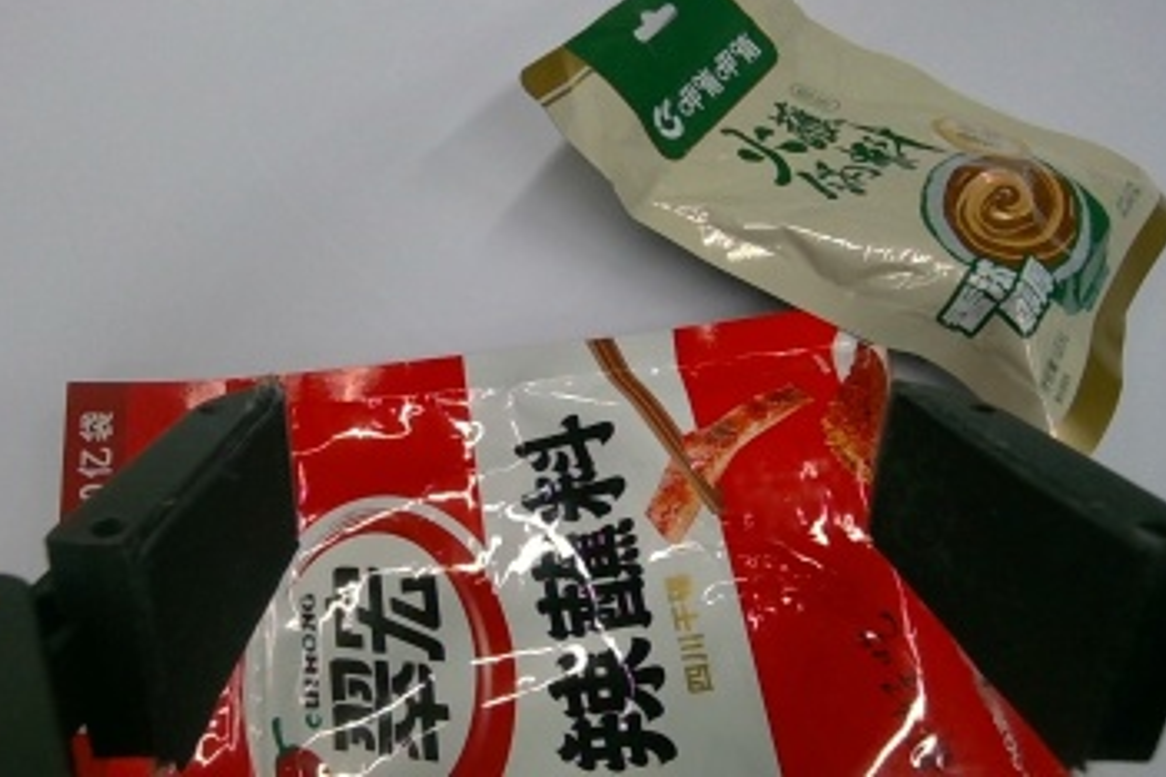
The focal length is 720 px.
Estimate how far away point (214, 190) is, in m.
0.237
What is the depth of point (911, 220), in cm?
19.3
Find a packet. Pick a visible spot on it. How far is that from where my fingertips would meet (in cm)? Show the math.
Where the fingertips would meet: at (567, 426), depth ≈ 11.4 cm
Packet: at (928, 220), depth ≈ 19.3 cm
Forward = object depth - fingertip depth = 19.3 - 11.4 = 7.9 cm
Right of the fingertips ≈ 10.4 cm
Down from the fingertips ≈ -5.0 cm
Distance = sqrt(forward^2 + right^2 + down^2) = sqrt(7.9^2 + 10.4^2 + (-5.0)^2) = 14.0 cm
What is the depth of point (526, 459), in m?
0.190
